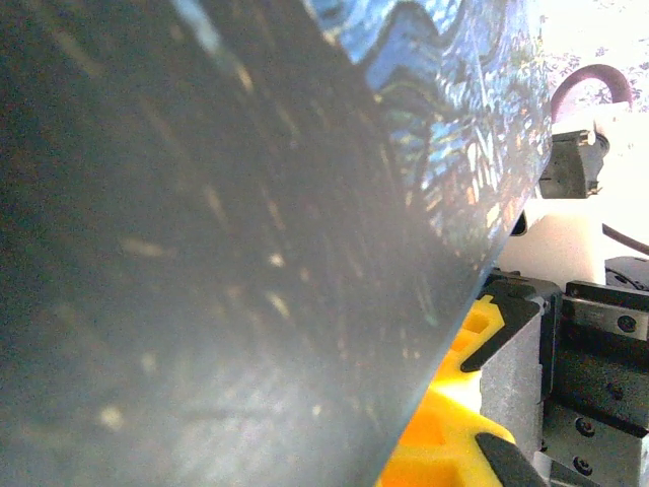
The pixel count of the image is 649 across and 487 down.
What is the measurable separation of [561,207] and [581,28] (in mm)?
516

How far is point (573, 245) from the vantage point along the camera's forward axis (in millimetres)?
154

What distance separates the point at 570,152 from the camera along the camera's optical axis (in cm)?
13.5

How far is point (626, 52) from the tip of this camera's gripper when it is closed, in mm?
624

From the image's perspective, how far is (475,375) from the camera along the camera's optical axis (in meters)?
0.117

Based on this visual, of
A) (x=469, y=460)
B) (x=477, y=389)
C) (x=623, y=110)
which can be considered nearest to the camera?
(x=469, y=460)

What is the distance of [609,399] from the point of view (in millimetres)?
139

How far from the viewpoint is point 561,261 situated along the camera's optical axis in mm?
159

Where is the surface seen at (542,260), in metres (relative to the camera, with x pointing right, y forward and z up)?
(0.088, 0.164, -0.007)

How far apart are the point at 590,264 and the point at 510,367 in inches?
2.38

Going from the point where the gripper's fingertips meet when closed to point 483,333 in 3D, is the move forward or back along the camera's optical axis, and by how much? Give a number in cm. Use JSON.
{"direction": "forward", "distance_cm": 3.9}

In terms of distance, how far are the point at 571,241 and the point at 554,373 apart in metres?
0.051

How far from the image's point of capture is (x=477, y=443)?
6.0 cm

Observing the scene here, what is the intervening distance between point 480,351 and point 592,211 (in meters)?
0.072

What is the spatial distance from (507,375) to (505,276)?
0.049 meters

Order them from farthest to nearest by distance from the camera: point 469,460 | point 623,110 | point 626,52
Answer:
point 626,52 > point 623,110 > point 469,460

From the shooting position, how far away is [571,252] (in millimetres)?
155

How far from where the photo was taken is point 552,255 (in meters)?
0.161

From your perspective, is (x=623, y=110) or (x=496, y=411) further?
(x=623, y=110)

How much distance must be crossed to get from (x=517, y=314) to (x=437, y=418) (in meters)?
0.081

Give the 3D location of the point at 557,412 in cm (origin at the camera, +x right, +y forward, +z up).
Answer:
(8.6, 14.8, -6.3)

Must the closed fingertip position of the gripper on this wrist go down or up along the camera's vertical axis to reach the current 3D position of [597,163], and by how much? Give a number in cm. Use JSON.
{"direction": "up", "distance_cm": 6.3}

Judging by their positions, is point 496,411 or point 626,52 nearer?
point 496,411

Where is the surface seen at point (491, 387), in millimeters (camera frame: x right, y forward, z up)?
(50, 122, -44)

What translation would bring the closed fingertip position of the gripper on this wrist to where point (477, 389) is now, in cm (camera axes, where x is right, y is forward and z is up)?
(4.3, 2.5, -0.8)

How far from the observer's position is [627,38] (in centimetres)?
49.8

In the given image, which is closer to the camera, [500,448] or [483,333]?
[500,448]
